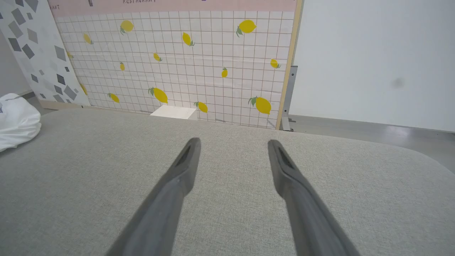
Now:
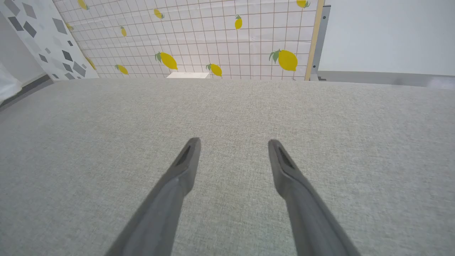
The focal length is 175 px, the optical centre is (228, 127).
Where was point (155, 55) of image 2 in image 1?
[149, 89]
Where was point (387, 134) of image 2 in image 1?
[314, 173]
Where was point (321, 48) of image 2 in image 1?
[290, 97]
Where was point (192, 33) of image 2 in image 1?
[185, 75]
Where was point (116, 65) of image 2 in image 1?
[108, 93]
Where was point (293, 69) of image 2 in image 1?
[268, 113]
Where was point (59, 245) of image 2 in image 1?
[95, 240]
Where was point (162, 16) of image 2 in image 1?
[160, 59]
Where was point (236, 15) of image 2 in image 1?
[223, 67]
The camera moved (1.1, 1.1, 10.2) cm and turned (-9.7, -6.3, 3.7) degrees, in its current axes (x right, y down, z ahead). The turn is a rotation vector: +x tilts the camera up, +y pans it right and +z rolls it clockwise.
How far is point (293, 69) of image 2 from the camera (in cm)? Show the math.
In image 1: (268, 113)
Lens distortion: small
With the camera's turn undone = (268, 113) rotated by (9.7, 6.3, -3.7) degrees = (288, 78)
Disparity in y = 78 − 69 = 9 px, too small to triangulate
Depth by eye ≈ 76.0 cm
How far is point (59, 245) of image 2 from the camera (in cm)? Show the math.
In image 1: (95, 240)
Lens distortion: too large to triangulate
Depth by eye ≈ 13.2 cm
